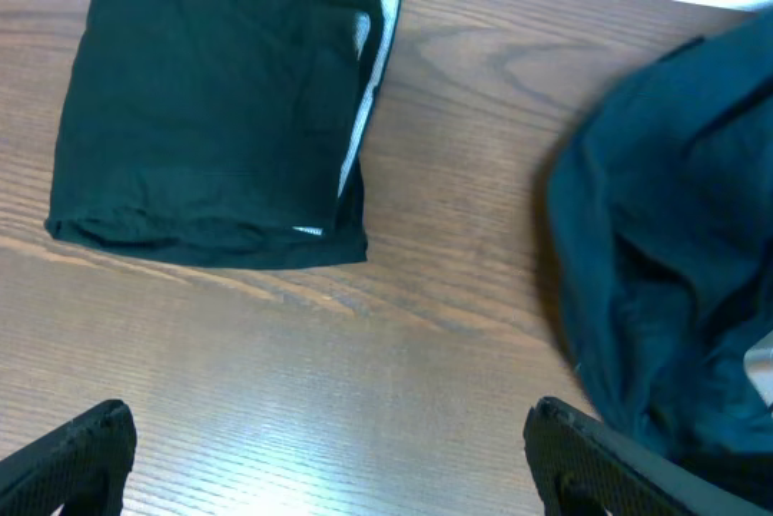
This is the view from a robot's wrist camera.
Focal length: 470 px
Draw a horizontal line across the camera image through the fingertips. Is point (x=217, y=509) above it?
No.
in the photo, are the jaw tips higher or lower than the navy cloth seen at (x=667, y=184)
Lower.
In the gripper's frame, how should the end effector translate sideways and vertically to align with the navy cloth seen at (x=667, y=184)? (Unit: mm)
Right 281 mm, down 42 mm.
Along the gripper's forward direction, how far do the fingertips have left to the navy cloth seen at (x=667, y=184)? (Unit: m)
0.305 m.
